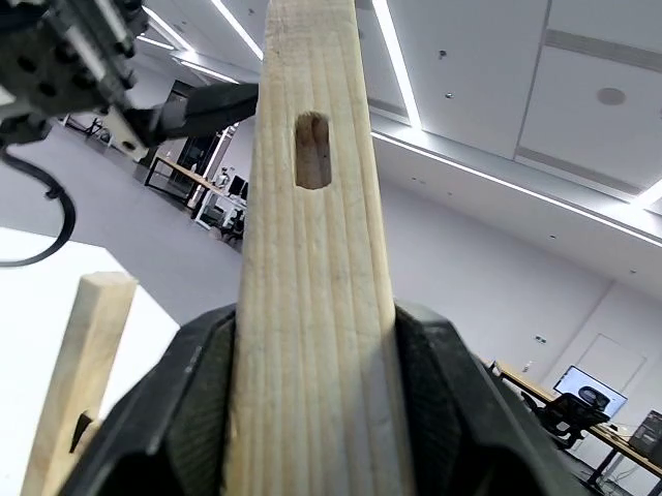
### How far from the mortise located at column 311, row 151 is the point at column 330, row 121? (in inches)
0.5 in

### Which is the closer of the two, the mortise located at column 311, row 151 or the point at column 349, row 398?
The point at column 349, row 398

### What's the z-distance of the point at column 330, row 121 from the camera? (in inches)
4.1 in

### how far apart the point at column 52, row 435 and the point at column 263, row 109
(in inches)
7.0 in

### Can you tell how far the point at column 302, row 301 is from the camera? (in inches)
3.2 in

